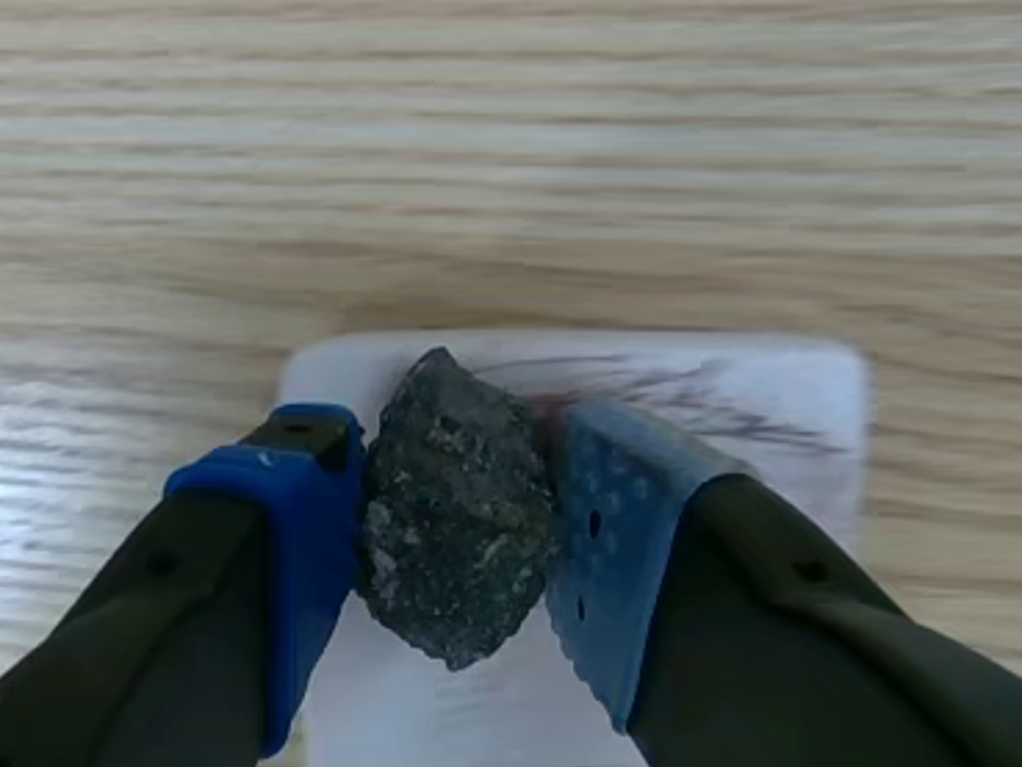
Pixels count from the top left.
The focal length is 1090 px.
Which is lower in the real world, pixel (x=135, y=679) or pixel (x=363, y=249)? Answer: pixel (x=363, y=249)
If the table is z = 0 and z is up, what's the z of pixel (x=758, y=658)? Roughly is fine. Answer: 4 centimeters
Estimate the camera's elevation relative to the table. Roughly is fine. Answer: 13 centimeters
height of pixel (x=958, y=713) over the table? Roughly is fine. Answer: 6 centimeters
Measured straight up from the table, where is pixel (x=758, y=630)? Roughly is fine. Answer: 4 centimeters
